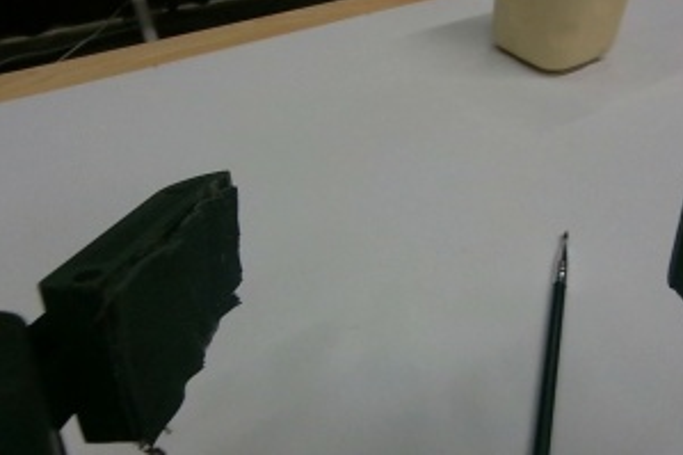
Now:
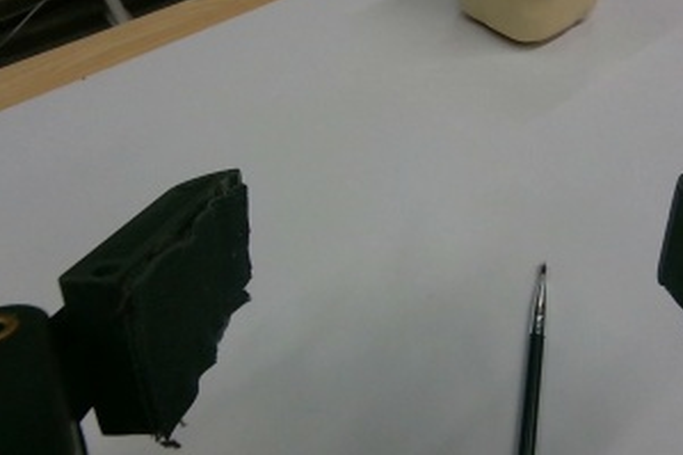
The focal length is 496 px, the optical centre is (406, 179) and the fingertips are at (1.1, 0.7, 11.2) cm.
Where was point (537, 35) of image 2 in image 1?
[561, 64]
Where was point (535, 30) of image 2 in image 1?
[559, 59]
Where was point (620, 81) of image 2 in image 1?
[633, 106]
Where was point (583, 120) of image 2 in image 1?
[600, 133]
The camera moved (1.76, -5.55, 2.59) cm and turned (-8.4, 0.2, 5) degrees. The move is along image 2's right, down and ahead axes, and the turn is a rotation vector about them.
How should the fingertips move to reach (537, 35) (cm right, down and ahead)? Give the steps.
Same point in image 1: (561, 64)
Lens distortion: small
Without the rotation = (561, 64) rotated by (8.4, -0.2, -5) degrees = (552, -30)
Shift in y = -30 - 35 = -65 px
Pixels from centre = -30 - 179 = -209 px
Depth = (focal length * move down - pixels from centre * move ahead) / shift = (496 * (-5.55) - (-209) * 2.59) / (-65) = (-2752.8 - (-541.31)) / (-65) = -2211.49 / (-65) = 34.0 cm
Right of the camera = (x - centre x) * depth / focal length = (537 - 406) * 34.0 / 496 = 9.0 cm
Down from the camera = (y - centre y) * depth / focal length = (35 - 179) * 34.0 / 496 = -9.9 cm
Offset = (right, down, depth) - fingertips = (9.0, -9.9, 34.0) - (1.1, 0.7, 11.2) = (7.9, -10.6, 22.8) cm
Would closing now pinch that exact spot? no
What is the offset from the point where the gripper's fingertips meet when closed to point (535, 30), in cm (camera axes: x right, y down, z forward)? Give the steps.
Same point in image 1: (559, 59)
Lens distortion: small
Without the rotation = (559, 59) rotated by (8.4, -0.2, -5) degrees = (550, -35)
Shift in y = -35 - 30 = -65 px
Pixels from centre = -35 - 179 = -214 px
Depth = (focal length * move down - pixels from centre * move ahead) / shift = (496 * (-5.55) - (-214) * 2.59) / (-65) = (-2752.8 - (-554.26)) / (-65) = -2198.54 / (-65) = 33.8 cm
Right of the camera = (x - centre x) * depth / focal length = (535 - 406) * 33.8 / 496 = 8.8 cm
Down from the camera = (y - centre y) * depth / focal length = (30 - 179) * 33.8 / 496 = -10.2 cm
Offset = (right, down, depth) - fingertips = (8.8, -10.2, 33.8) - (1.1, 0.7, 11.2) = (7.7, -10.9, 22.6) cm
Would closing now pinch that exact spot? no
